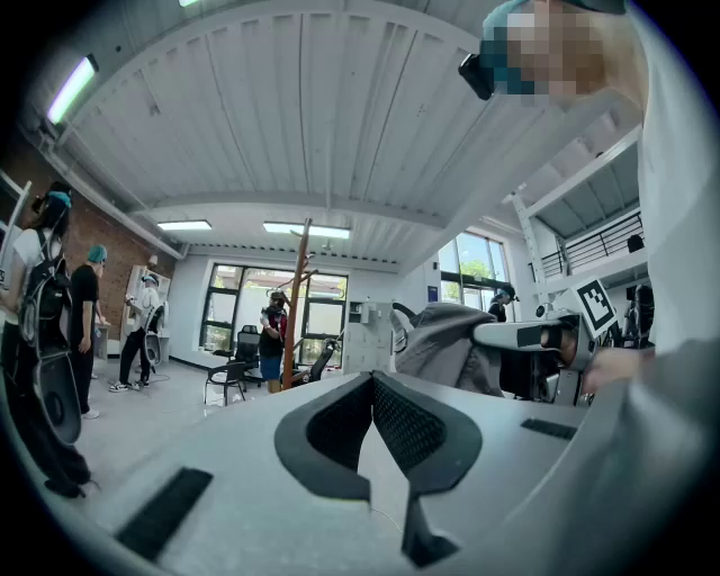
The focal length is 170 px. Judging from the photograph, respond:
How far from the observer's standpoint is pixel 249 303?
11.536ft

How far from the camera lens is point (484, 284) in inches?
192.06

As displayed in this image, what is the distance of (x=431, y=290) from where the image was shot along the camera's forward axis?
4190 millimetres

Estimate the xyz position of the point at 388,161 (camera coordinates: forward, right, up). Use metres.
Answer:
(1.510, 0.258, 1.312)

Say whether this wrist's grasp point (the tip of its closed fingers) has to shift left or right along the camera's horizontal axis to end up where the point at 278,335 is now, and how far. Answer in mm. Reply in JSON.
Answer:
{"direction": "left", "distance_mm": 1140}

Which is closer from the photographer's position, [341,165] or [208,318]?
[341,165]

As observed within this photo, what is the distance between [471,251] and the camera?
16.785 feet

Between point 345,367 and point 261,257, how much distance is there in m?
3.011

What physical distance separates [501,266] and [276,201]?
7.170m

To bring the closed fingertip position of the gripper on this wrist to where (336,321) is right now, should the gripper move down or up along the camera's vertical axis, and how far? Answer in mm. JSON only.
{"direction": "down", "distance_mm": 699}

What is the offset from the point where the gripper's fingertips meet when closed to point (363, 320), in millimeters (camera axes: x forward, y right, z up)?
(3073, -3, -554)

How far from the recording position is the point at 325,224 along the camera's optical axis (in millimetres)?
2678

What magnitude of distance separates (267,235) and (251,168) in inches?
65.56

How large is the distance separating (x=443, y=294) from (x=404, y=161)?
380.4 cm

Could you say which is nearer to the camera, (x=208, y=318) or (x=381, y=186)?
(x=381, y=186)

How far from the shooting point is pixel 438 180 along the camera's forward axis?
5.485 feet

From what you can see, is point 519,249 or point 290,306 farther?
point 519,249

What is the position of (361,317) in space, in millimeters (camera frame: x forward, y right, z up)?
(3224, -39, -572)

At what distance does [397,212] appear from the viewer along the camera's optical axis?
2159mm

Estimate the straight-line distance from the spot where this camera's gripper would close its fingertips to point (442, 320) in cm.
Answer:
14.5

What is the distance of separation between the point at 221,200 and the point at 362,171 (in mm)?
1900

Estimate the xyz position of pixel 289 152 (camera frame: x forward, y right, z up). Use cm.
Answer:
(138.6, -75.7, 139.2)

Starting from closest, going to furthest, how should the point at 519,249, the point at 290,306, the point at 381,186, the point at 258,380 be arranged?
the point at 290,306
the point at 381,186
the point at 258,380
the point at 519,249

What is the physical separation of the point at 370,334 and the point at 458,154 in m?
3.097

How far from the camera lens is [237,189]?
176.9 centimetres

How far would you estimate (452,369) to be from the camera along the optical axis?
6.74 inches

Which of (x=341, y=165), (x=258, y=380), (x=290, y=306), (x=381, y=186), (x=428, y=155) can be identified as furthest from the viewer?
(x=258, y=380)
